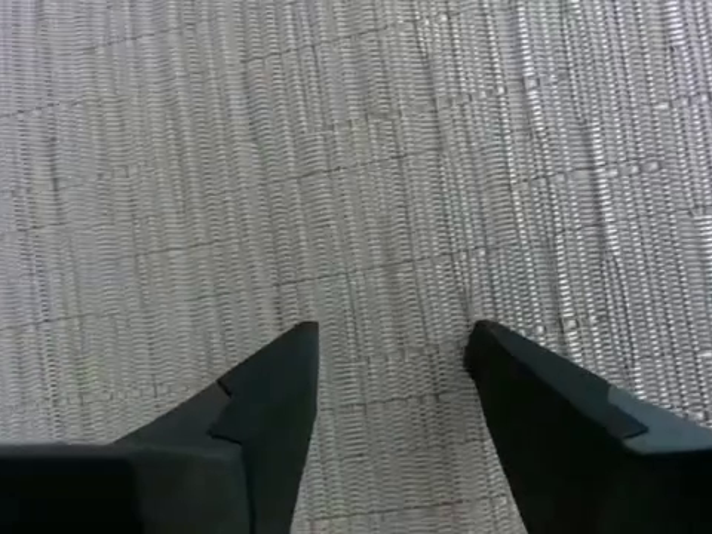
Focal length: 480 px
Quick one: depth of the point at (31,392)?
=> 0.129 meters
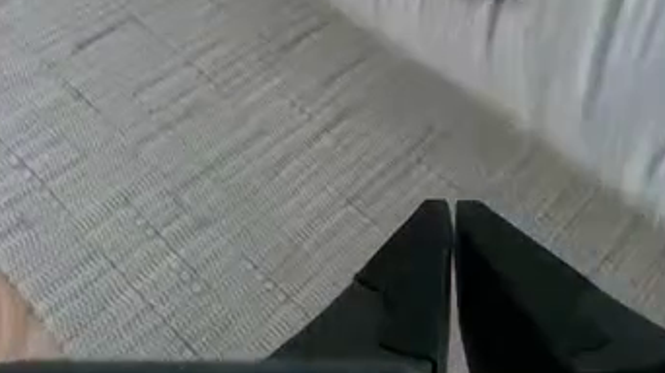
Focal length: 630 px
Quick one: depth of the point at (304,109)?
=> 0.201 meters
